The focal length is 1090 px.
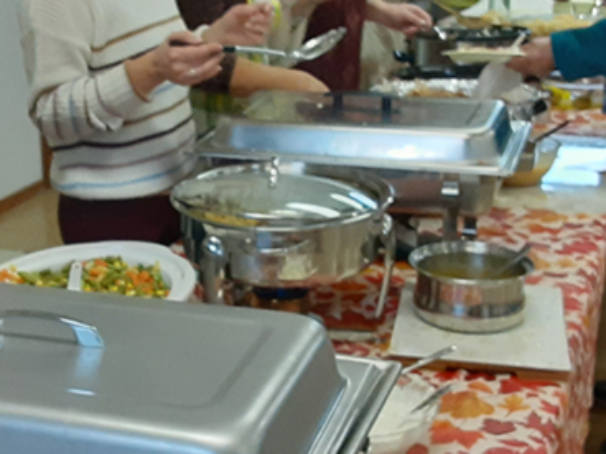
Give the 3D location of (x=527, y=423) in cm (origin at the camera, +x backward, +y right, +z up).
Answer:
(-115, 22, -20)

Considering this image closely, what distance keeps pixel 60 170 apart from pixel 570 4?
2.28 meters

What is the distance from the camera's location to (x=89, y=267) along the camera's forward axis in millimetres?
1308

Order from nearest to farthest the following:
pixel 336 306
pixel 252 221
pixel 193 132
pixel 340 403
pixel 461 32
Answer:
pixel 340 403 → pixel 252 221 → pixel 336 306 → pixel 193 132 → pixel 461 32

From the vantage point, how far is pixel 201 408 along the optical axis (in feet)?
2.04

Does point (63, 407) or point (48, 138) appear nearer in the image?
point (63, 407)

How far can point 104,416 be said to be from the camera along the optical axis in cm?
61

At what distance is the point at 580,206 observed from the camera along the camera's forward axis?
186cm

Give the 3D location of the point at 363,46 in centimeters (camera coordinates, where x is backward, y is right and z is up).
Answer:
(-248, 13, 40)

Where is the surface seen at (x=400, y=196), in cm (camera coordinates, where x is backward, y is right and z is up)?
(-151, 13, 4)

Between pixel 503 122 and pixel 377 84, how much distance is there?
74cm

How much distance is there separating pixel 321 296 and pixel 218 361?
2.56 ft

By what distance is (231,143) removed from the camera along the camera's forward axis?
5.14 ft

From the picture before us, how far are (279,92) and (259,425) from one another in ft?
3.78

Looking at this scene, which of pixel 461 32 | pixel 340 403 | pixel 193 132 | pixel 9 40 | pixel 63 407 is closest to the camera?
pixel 63 407

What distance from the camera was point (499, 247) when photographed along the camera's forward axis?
1.41m

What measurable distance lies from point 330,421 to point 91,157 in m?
0.97

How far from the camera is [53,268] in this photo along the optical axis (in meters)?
1.32

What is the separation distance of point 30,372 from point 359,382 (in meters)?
0.23

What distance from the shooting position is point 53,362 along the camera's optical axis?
67cm

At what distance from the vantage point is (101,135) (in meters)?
1.57

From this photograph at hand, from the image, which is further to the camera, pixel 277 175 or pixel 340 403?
pixel 277 175

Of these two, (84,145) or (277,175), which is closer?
(277,175)
